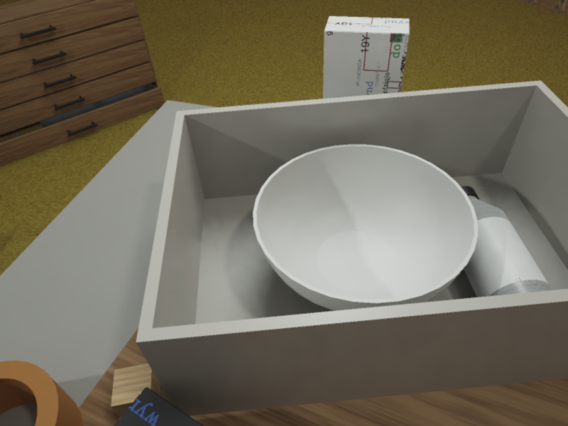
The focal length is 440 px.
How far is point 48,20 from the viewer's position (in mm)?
1510

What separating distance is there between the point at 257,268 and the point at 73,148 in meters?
1.524

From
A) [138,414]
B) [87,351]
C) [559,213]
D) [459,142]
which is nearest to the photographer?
[138,414]

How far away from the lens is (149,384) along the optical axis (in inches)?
13.36

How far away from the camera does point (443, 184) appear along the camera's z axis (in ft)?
1.398

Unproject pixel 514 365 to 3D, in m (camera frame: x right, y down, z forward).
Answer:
(0.174, 0.115, 0.331)

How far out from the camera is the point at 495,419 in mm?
337

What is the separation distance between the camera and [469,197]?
446mm

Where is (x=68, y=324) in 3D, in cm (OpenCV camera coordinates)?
(-20.4, 10.6, 41.5)

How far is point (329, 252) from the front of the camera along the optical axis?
0.453 metres

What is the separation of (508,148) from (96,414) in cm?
49.9

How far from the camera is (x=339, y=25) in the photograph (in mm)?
465

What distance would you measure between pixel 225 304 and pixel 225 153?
165 millimetres

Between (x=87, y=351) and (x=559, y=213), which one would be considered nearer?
(x=87, y=351)

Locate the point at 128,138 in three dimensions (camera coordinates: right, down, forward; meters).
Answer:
(-0.618, -0.298, 1.745)

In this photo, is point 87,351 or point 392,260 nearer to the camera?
point 87,351

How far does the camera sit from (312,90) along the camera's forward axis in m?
1.939

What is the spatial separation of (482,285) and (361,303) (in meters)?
0.123

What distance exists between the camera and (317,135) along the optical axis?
473mm

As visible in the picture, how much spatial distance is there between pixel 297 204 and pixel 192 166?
0.119 meters

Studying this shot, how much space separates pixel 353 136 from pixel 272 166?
0.318ft

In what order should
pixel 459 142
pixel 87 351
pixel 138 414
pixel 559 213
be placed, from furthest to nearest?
pixel 459 142, pixel 559 213, pixel 87 351, pixel 138 414

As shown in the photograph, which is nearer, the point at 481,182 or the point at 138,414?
the point at 138,414
